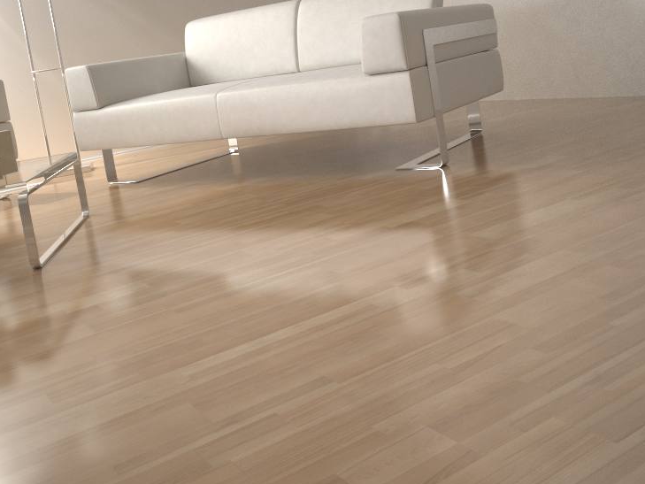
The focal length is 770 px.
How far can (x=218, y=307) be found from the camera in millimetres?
1662

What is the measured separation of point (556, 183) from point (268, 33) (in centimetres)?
185

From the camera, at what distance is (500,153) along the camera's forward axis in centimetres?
288

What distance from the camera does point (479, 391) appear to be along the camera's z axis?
3.64 feet

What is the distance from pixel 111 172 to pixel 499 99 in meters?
2.37

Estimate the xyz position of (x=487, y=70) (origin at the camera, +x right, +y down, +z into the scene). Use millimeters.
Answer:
(697, -716, 3173)

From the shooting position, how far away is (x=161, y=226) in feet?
8.44

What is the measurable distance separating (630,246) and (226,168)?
2369mm

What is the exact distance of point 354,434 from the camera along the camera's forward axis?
106 cm

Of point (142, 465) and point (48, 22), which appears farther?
point (48, 22)

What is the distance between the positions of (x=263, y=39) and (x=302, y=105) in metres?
0.92

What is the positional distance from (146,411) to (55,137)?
13.4ft

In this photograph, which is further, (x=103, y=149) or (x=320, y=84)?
(x=103, y=149)

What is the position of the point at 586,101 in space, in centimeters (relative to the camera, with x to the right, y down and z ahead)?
(139, -73, 399)

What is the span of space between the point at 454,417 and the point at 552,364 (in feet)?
0.63

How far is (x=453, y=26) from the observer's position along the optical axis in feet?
9.45

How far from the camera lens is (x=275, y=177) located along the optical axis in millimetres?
3180

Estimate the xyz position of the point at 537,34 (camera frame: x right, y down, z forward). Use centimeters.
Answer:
(124, -118, 430)

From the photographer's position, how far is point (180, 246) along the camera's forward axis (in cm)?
226

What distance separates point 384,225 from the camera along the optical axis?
2.11 metres

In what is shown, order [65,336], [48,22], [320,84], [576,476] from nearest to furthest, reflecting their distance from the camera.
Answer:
[576,476] < [65,336] < [320,84] < [48,22]

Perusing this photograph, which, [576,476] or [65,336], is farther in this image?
[65,336]

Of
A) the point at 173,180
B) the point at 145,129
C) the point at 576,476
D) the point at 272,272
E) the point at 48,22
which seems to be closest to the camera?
the point at 576,476
